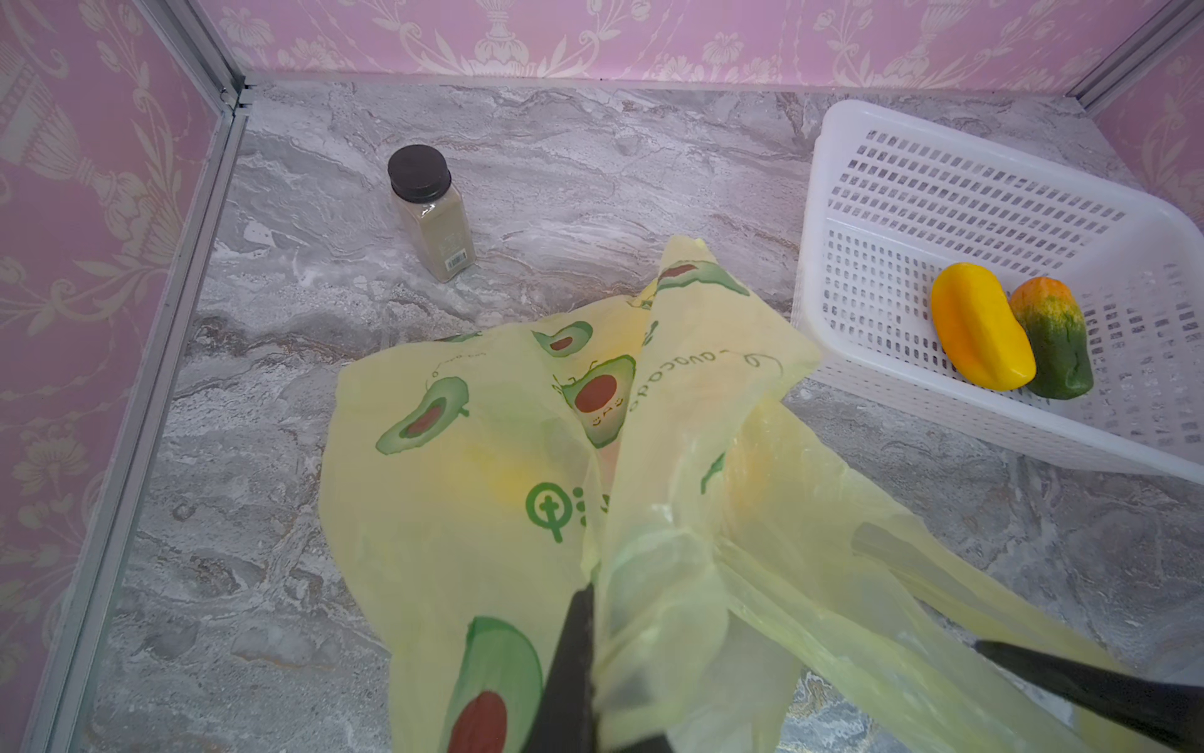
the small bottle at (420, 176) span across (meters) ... 0.046
